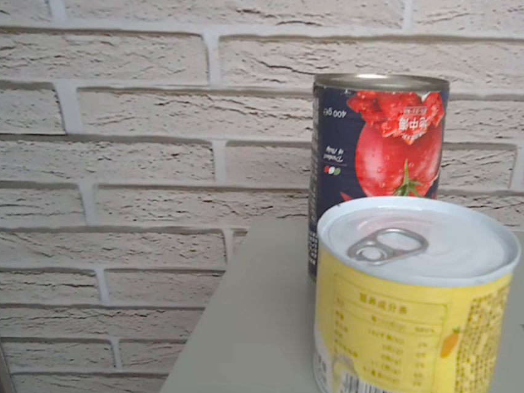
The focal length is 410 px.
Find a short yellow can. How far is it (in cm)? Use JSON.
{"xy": [412, 318], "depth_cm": 13.3}
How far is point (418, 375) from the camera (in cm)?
14.0
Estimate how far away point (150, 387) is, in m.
0.540
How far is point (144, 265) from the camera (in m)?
0.478
